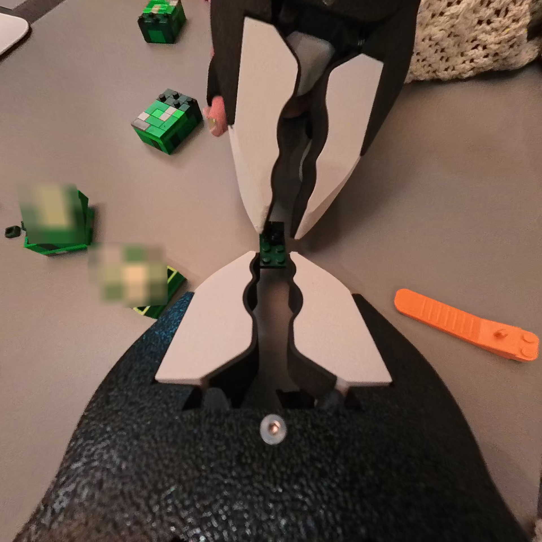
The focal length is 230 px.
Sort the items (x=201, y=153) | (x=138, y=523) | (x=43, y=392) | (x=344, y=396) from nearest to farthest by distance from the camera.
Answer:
(x=138, y=523)
(x=344, y=396)
(x=43, y=392)
(x=201, y=153)

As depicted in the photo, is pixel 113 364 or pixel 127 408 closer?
pixel 127 408

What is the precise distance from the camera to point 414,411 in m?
0.057

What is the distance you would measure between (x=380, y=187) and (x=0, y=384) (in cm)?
28.2

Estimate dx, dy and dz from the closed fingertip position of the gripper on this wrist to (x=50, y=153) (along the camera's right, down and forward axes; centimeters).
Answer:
(-19.4, -9.4, 5.6)

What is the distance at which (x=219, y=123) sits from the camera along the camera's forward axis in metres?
0.130

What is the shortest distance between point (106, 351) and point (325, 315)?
0.458 ft

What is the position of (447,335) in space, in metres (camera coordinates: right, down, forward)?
(0.106, 0.038, 0.136)

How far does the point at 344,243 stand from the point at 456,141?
0.134 m

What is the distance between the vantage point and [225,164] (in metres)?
0.189

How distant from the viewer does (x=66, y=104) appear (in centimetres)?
22.1

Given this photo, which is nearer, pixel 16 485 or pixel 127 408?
pixel 127 408

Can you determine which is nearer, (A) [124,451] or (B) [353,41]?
(A) [124,451]

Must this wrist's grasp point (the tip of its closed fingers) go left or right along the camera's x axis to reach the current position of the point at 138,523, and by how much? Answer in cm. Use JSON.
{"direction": "left", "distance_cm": 2.2}

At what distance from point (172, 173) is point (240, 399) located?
6.94 inches

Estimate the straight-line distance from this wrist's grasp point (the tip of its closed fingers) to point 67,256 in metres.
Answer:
0.150

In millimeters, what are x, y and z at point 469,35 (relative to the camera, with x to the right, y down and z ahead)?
(153, -182, 175)

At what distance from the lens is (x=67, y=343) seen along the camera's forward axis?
0.471 ft

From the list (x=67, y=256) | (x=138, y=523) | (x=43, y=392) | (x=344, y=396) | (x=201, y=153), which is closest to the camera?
(x=138, y=523)

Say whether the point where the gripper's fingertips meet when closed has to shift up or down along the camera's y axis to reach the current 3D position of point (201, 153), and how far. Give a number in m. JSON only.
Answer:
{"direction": "up", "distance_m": 0.091}

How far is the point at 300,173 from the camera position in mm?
182

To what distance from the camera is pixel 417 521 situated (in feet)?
0.125

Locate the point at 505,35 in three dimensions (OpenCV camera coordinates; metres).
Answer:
(0.176, -0.177, 0.171)

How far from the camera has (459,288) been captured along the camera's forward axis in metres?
0.145

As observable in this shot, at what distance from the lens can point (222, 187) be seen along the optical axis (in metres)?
0.180

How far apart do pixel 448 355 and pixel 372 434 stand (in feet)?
0.386

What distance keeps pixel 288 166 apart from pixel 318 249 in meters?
0.077
